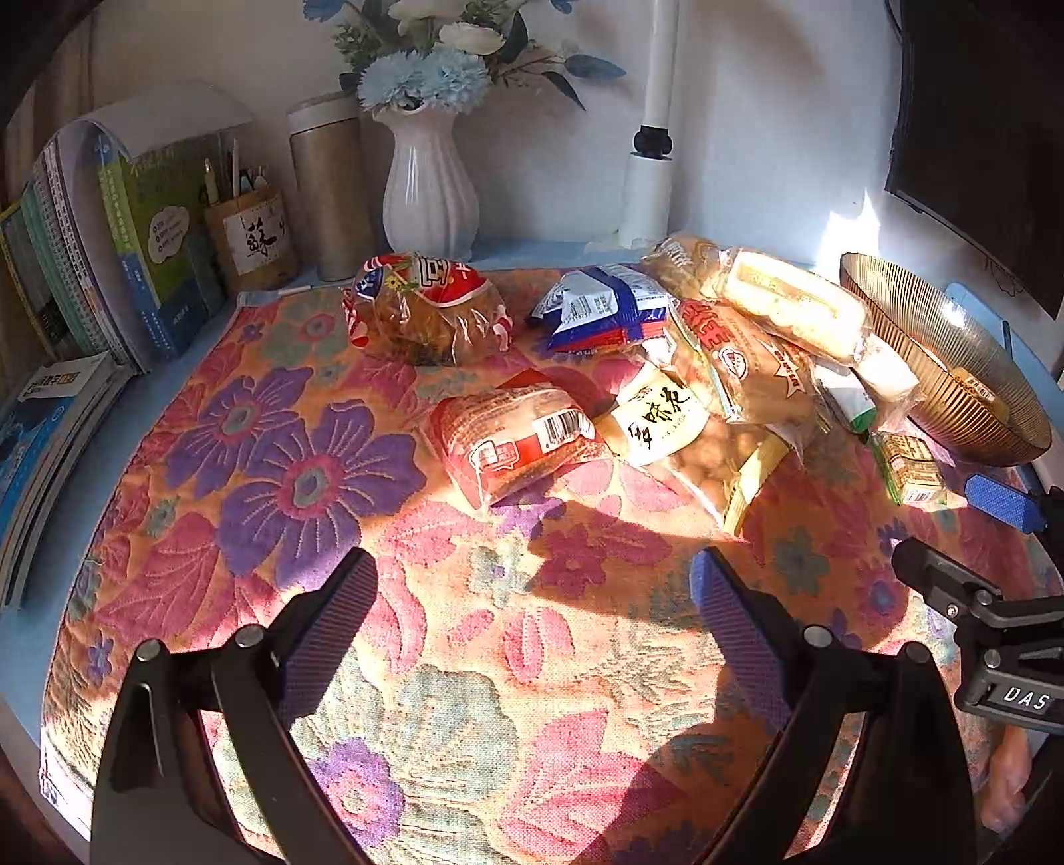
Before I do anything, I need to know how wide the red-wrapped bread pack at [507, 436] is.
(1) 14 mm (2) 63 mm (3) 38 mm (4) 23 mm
(2) 63 mm
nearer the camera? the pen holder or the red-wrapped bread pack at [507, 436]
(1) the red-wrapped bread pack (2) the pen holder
(1) the red-wrapped bread pack
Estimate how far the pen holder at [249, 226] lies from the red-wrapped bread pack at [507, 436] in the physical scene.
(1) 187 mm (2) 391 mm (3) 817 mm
(2) 391 mm
